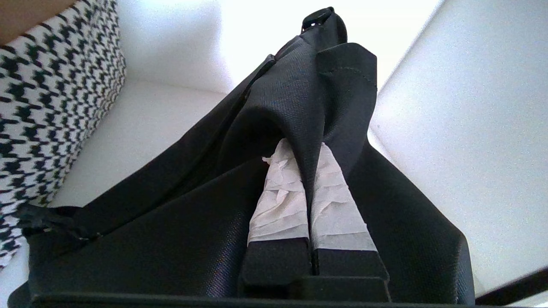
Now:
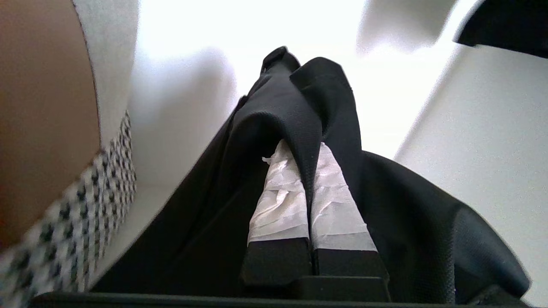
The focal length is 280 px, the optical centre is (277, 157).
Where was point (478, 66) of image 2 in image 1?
out of view
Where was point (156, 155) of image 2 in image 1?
[145, 55]
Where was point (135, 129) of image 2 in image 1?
[121, 24]
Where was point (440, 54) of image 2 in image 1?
out of view
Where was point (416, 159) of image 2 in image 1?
[402, 81]
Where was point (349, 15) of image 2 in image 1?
out of view
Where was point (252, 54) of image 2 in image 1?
out of view
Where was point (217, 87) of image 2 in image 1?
out of view
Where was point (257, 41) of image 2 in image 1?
out of view
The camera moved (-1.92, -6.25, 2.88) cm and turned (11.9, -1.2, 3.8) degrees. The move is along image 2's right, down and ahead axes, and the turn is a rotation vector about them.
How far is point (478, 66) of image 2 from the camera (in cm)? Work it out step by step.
Match in image 1: out of view, so can't triangulate
Depth ≈ 50.1 cm
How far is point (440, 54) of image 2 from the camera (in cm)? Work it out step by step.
Match in image 1: out of view, so can't triangulate
Depth ≈ 50.5 cm
